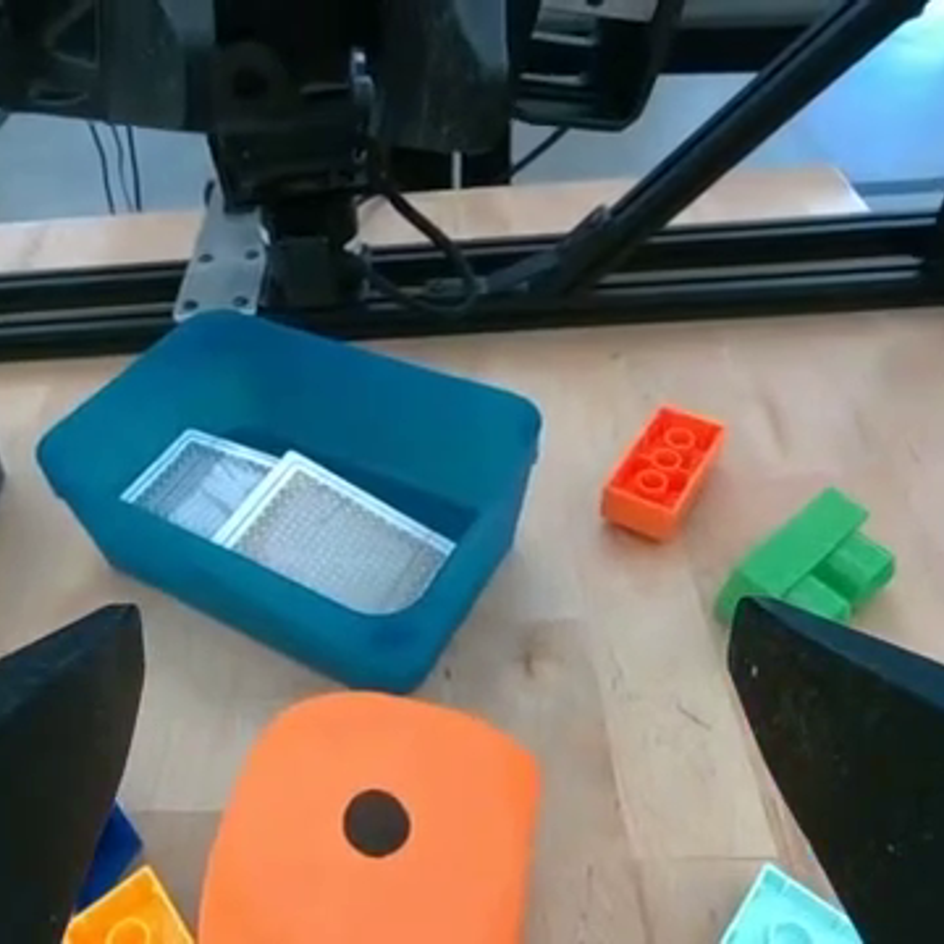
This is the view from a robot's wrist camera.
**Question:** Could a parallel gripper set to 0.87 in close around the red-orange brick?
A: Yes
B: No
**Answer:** B

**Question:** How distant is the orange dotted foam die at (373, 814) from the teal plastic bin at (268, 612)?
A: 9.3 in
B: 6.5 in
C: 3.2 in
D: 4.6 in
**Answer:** D

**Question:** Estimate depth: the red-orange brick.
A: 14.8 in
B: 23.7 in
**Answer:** A

